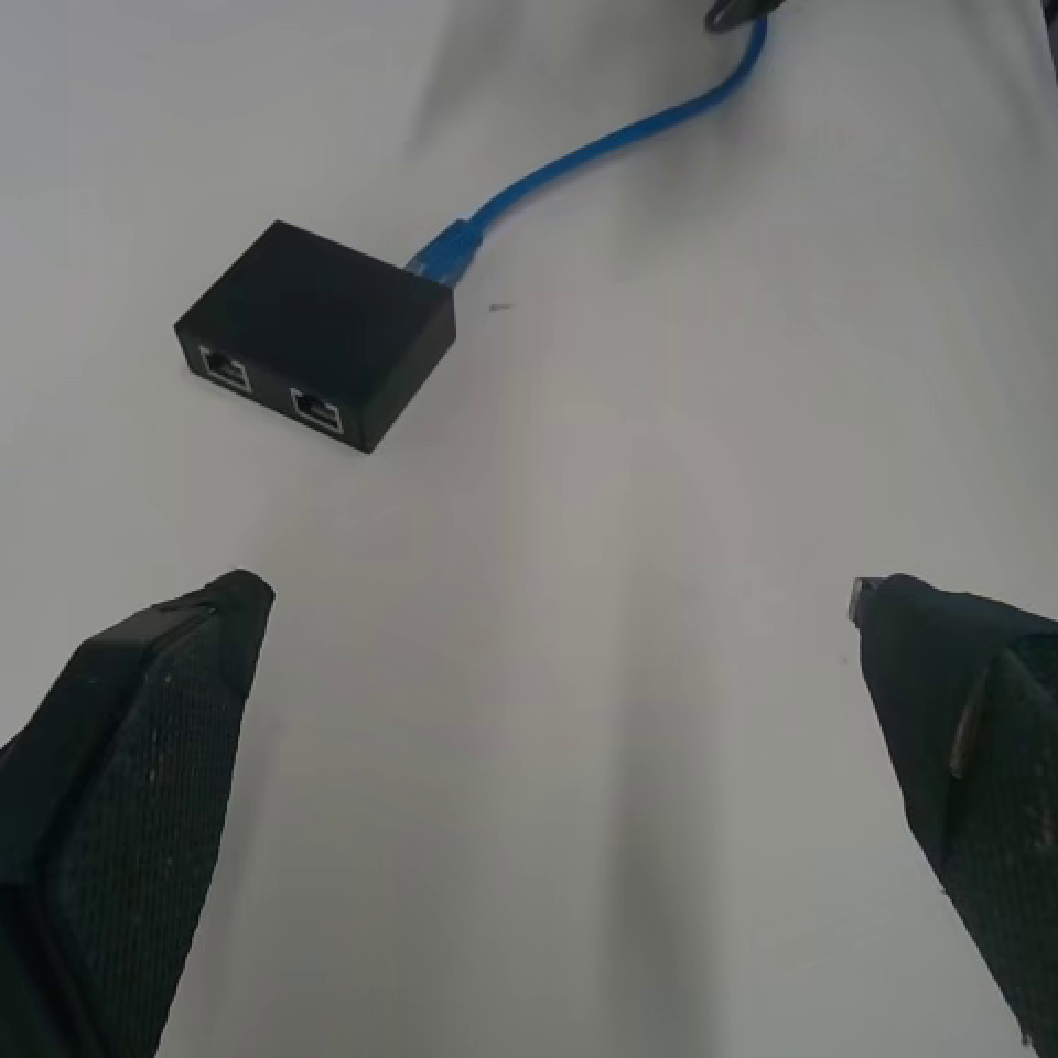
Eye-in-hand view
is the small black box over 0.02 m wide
yes

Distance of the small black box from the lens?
It's 0.210 m away.

